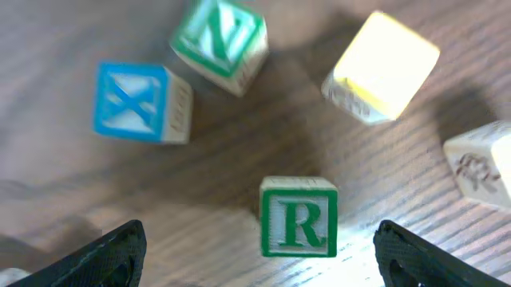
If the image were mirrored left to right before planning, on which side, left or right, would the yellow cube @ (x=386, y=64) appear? left
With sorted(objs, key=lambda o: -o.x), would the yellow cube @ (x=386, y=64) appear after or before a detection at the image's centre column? before
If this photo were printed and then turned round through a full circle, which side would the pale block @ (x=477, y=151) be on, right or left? right
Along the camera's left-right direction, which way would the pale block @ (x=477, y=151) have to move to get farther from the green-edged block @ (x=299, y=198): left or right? right
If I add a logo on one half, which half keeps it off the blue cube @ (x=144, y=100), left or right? right
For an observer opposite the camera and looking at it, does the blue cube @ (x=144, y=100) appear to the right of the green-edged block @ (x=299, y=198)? yes
